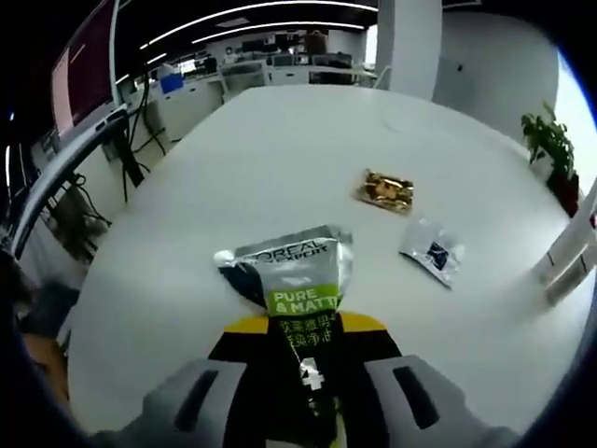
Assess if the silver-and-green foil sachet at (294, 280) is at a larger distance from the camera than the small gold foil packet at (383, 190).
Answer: no
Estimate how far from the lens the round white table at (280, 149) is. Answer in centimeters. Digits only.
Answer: 27.6
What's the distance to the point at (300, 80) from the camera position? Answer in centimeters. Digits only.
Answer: 170.9
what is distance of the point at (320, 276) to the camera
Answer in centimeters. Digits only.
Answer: 11.6
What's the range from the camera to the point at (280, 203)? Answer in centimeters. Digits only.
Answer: 19.6
